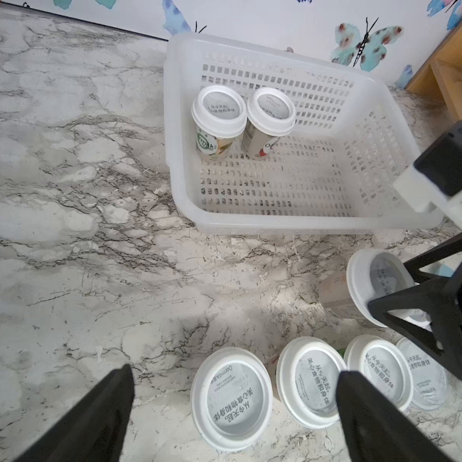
Jaw opening for the yogurt jar at pixel column 219, row 106 in centimeters? Digits only.
6.3
distance the yogurt jar at pixel column 219, row 106 and the white basket at pixel column 319, row 188
Give it in centimeters. Digits only.
20.5
distance from camera to the white basket in centimeters? Digits only.
43.1
I want to know how far the yogurt jar at pixel column 219, row 106 is from the camera. Give it in centimeters. Digits only.
33.9
